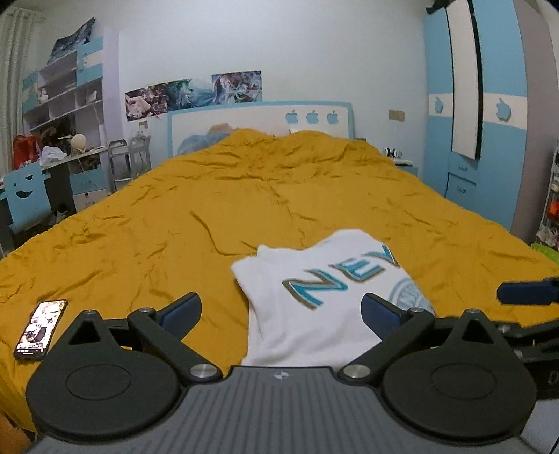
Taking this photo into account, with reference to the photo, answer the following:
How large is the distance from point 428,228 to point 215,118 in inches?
73.98

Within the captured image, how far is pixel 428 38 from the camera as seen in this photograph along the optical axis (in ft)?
5.170

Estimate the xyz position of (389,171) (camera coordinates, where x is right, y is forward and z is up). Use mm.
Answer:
(575, 1248, 323)

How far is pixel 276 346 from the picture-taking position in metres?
0.263

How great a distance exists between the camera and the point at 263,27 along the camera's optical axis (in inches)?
65.72

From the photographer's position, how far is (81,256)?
0.516 m

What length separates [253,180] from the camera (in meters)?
1.217

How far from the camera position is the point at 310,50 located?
176.5 centimetres

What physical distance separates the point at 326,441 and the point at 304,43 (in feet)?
7.743

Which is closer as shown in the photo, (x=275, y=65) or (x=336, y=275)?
(x=336, y=275)

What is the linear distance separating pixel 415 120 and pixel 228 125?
65.72 inches

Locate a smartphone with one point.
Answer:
[40, 330]

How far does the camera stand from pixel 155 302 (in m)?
0.363

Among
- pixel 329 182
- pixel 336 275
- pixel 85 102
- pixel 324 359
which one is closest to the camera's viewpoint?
pixel 324 359

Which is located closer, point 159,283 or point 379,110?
point 159,283

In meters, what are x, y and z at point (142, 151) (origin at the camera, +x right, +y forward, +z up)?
(-1.117, 1.843, 0.671)

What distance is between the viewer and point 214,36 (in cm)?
168.1

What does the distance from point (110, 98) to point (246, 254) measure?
218.2 centimetres
